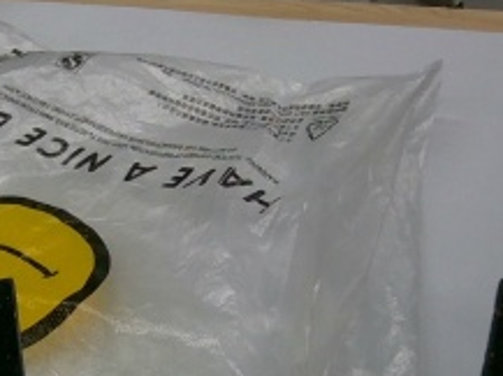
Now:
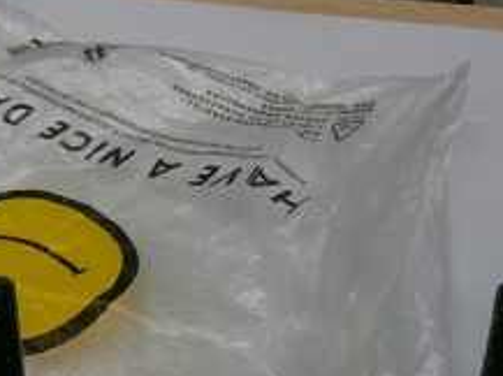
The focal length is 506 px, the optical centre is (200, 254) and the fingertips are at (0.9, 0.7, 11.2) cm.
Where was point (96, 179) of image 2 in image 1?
[72, 184]
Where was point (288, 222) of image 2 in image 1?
[260, 221]
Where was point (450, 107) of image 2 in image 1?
[423, 104]
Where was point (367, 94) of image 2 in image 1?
[341, 93]
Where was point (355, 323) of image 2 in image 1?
[320, 317]
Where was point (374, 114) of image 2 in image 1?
[348, 113]
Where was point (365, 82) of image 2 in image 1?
[340, 82]
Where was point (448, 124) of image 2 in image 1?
[421, 121]
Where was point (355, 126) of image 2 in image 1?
[329, 125]
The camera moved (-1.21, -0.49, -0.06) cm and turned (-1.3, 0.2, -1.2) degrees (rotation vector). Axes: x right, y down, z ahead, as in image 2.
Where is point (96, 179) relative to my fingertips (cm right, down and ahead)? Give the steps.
Same point in image 1: (72, 184)
Lens distortion: small
With the camera's turn undone = (72, 184) rotated by (1.3, -0.2, 1.2) degrees = (71, 169)
Parallax in x = 71 − 96 = -25 px
Pixels from centre = 71 − 200 = -129 px
Depth = (focal length × move right − pixels from centre × move ahead) / parallax = (506 × (-1.21) − (-129) × (-0.06)) / (-25) = (-612.26 − 7.74) / (-25) = -620 / (-25) = 24.8 cm
Right of the camera = (x − centre x) × depth / focal length = (96 − 200) × 24.8 / 506 = -5.1 cm
Down from the camera = (y − centre y) × depth / focal length = (179 − 254) × 24.8 / 506 = -3.7 cm
Offset = (right, down, depth) − fingertips = (-5.1, -3.7, 24.8) − (0.9, 0.7, 11.2) = (-6.0, -4.4, 13.6) cm
Between the fingers? no
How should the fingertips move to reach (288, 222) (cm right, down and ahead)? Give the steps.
Same point in image 1: (260, 221)
Lens distortion: small
With the camera's turn undone = (260, 221) rotated by (1.3, -0.2, 1.2) degrees = (259, 211)
Parallax in x = 259 − 288 = -29 px
Pixels from centre = 259 − 200 = 59 px
Depth = (focal length × move right − pixels from centre × move ahead) / parallax = (506 × (-1.21) − 59 × (-0.06)) / (-29) = (-612.26 − (-3.54)) / (-29) = -608.72 / (-29) = 21.0 cm
Right of the camera = (x − centre x) × depth / focal length = (288 − 200) × 21.0 / 506 = 3.7 cm
Down from the camera = (y − centre y) × depth / focal length = (222 − 254) × 21.0 / 506 = -1.3 cm
Offset = (right, down, depth) − fingertips = (3.7, -1.3, 21.0) − (0.9, 0.7, 11.2) = (2.8, -2.0, 9.8) cm
Between the fingers? no
